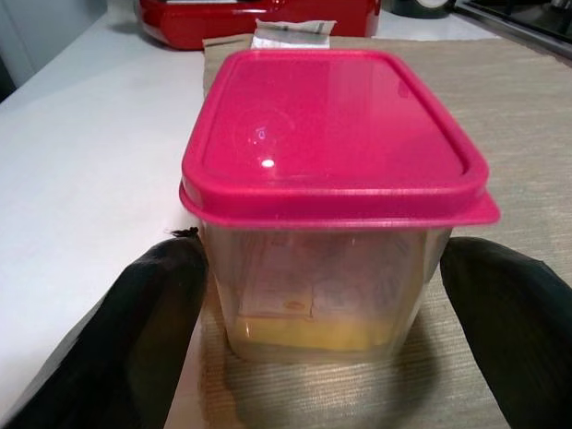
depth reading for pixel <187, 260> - 91 millimetres
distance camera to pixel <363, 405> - 109 millimetres
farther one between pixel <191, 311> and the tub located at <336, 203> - pixel <191, 311>
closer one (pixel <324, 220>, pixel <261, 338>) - pixel <324, 220>
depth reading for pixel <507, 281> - 72 millimetres
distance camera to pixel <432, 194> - 71 millimetres
